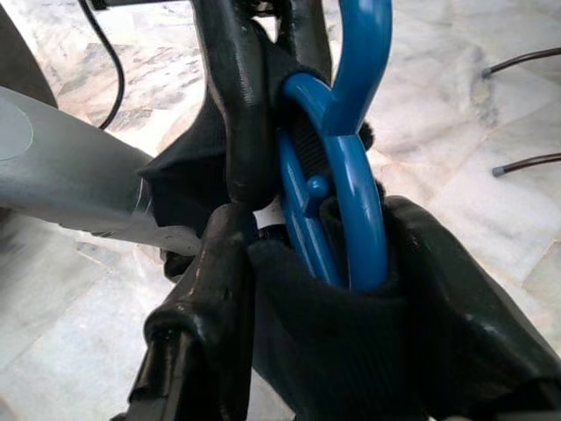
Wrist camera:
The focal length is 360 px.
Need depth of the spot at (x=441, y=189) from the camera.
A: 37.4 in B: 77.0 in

A

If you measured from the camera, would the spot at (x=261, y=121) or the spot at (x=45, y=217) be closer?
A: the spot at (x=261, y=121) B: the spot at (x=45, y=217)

A

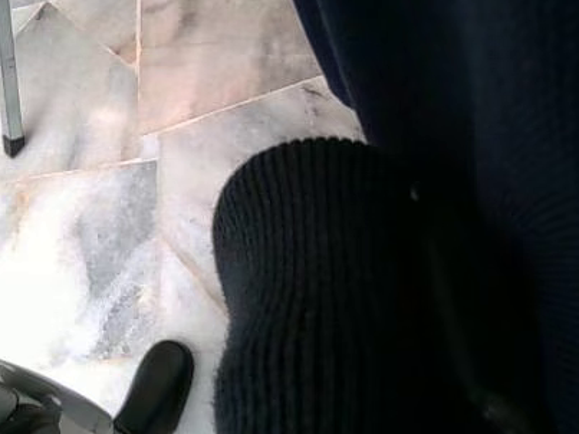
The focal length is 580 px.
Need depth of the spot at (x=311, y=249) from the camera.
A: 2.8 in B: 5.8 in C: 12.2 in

A

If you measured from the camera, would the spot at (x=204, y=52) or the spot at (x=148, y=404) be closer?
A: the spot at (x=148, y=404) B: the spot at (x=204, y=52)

A

